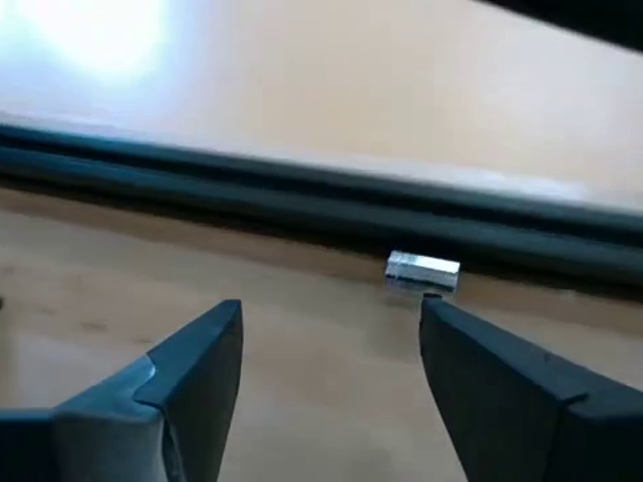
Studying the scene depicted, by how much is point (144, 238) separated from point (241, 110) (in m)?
0.071

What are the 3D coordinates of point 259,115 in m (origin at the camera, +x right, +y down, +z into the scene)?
(-0.027, -0.054, 0.186)

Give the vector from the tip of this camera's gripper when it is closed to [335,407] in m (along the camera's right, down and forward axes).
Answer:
(0.001, 0.030, 0.017)

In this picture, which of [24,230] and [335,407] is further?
[24,230]

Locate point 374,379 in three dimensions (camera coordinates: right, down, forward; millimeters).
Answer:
(15, 41, 130)

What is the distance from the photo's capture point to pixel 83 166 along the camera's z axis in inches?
6.38

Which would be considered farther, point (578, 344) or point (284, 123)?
point (284, 123)

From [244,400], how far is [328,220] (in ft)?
0.205

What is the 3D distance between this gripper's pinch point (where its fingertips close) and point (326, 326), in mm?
31

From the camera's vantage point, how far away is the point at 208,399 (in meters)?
0.075

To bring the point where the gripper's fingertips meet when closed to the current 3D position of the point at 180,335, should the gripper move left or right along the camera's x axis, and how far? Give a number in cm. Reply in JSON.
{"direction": "left", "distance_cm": 3.0}

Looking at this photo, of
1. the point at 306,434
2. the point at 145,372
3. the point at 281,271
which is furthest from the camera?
the point at 281,271

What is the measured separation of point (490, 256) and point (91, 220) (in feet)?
0.482

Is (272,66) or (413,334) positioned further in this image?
(272,66)

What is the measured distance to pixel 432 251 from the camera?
0.142 meters

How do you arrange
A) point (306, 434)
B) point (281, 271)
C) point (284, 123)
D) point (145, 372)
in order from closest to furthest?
1. point (145, 372)
2. point (306, 434)
3. point (281, 271)
4. point (284, 123)

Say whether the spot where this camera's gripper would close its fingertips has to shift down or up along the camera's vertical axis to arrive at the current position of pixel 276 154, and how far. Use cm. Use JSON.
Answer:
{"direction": "up", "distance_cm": 5.3}

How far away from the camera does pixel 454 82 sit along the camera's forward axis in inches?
7.43

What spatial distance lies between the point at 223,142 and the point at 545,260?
12.6cm

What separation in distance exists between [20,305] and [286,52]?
15.6cm

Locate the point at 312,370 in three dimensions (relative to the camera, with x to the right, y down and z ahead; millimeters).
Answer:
(-3, 39, 133)

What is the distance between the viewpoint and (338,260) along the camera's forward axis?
151mm

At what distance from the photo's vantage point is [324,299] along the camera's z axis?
0.473 feet

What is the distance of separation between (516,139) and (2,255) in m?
0.204

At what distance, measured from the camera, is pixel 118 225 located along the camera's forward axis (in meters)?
0.164

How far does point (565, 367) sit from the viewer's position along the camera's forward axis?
71 mm

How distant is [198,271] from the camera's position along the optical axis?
0.152 m
